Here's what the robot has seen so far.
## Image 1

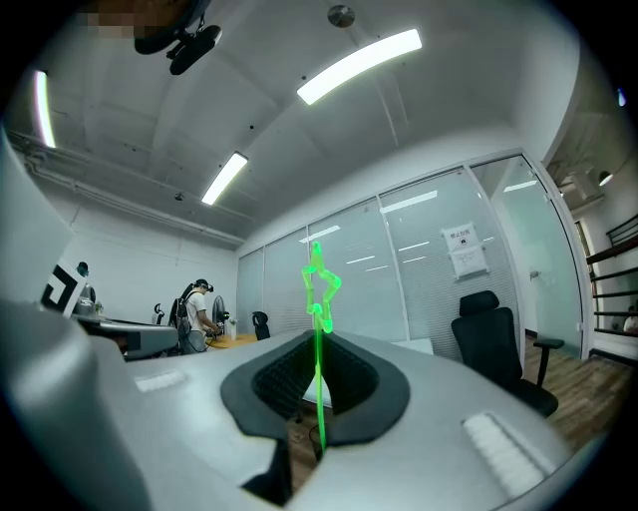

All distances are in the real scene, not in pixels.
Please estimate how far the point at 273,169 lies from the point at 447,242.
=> about 3.01 metres
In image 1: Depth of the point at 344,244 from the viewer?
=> about 1.89 metres
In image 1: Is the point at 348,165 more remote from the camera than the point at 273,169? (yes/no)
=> no
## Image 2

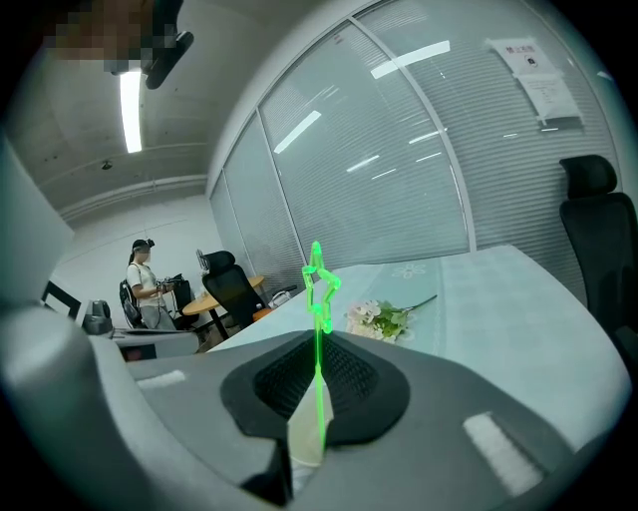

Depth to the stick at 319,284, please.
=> about 0.84 metres
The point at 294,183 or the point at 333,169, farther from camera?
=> the point at 294,183
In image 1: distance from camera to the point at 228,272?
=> about 3.31 metres
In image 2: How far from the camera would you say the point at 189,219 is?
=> about 2.40 metres
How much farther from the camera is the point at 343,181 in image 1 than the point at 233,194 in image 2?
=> 0.33 metres
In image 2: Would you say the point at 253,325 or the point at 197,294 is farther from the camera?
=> the point at 197,294
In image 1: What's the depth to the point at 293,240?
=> about 2.47 metres
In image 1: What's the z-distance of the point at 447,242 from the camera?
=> about 1.22 metres
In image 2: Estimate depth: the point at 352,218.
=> about 0.88 metres
